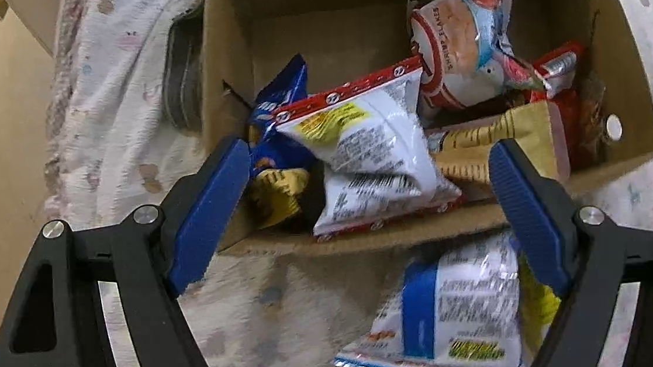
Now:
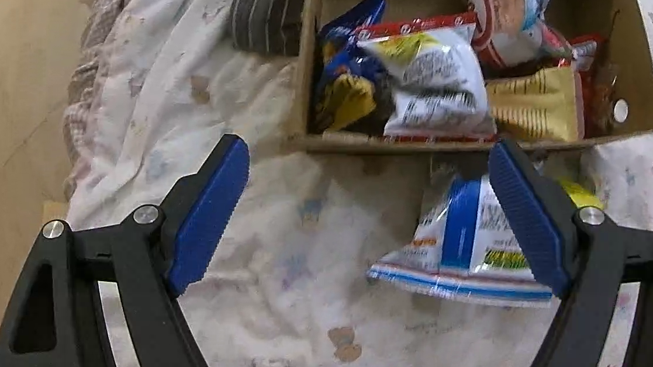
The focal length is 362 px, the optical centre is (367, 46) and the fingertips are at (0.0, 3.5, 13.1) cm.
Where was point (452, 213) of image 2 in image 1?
[407, 307]
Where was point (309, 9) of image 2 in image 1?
[207, 108]
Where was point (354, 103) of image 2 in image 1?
[281, 200]
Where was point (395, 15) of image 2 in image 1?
[329, 71]
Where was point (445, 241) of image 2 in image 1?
[404, 333]
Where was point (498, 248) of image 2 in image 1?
[463, 339]
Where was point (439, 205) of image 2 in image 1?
[393, 300]
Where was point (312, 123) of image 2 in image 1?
[255, 213]
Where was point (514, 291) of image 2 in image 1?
out of view
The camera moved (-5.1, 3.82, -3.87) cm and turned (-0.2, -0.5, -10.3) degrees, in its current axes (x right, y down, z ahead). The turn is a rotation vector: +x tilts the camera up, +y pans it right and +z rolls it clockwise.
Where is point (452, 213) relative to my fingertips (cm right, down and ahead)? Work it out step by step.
Match in image 1: (407, 307)
Lens distortion: too large to triangulate
Depth ≈ 18.7 cm
Right of the camera ≈ 4.8 cm
Down from the camera ≈ 9.6 cm
From the fingertips = (right, down, depth) - fingertips = (4.8, 9.6, 18.7) - (0.0, 3.5, 13.1) = (4.8, 6.1, 5.6) cm
If I closed now, would that point be between the fingertips? no
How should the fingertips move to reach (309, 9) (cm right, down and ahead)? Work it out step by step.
Match in image 1: (207, 108)
Lens distortion: too large to triangulate
Depth ≈ 21.0 cm
Right of the camera = (x - centre x) × depth / focal length = (309 - 367) × 21.0 / 362 = -3.4 cm
Down from the camera = (y - centre y) × depth / focal length = (9 - 46) × 21.0 / 362 = -2.1 cm
From the fingertips = (right, down, depth) - fingertips = (-3.4, -2.1, 21.0) - (0.0, 3.5, 13.1) = (-3.4, -5.6, 7.9) cm
If I closed now, would that point be between the fingertips? no
